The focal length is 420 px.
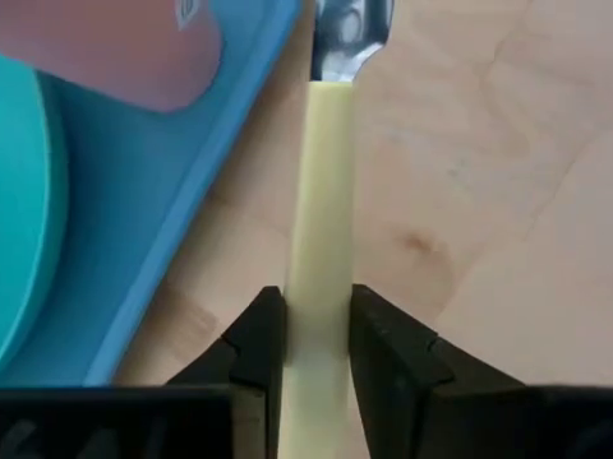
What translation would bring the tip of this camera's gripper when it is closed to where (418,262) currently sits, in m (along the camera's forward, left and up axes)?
(0.066, -0.045, 0.006)

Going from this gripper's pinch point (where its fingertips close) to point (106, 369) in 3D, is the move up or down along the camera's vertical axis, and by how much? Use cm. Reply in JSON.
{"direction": "down", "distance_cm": 4.3}

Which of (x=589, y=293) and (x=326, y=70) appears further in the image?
(x=589, y=293)

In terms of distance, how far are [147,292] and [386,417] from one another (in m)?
0.129

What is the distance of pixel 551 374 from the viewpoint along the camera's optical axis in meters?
0.164

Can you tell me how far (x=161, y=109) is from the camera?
0.181m

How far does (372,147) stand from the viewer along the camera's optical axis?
0.599 ft

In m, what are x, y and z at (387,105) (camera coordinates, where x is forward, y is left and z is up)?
(0.182, -0.035, 0.054)

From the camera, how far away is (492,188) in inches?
6.80

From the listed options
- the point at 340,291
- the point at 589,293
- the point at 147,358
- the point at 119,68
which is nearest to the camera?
the point at 340,291

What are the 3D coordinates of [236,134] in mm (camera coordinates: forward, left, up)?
(176, 30, 41)

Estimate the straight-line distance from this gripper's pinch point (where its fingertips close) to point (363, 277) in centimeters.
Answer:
7.3

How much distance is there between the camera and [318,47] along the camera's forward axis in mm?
109

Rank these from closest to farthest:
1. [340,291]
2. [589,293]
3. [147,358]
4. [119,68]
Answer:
[340,291], [119,68], [589,293], [147,358]

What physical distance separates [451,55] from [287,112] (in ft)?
0.239

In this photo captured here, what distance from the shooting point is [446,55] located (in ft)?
0.588

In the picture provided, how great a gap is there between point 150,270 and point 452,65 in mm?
156

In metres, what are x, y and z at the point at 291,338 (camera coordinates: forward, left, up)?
(0.101, 0.004, -0.027)

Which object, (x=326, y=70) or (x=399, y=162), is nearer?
(x=326, y=70)

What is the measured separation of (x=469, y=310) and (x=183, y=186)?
13.1 centimetres

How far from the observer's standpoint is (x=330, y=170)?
0.334 feet

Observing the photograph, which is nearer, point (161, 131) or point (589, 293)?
point (589, 293)

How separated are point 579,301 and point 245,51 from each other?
0.170 m

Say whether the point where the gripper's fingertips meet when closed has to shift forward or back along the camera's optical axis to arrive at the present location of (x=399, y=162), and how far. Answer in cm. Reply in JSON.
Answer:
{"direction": "forward", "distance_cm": 7.0}

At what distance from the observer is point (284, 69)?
0.189 metres

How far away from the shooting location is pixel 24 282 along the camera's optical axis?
19.3 cm
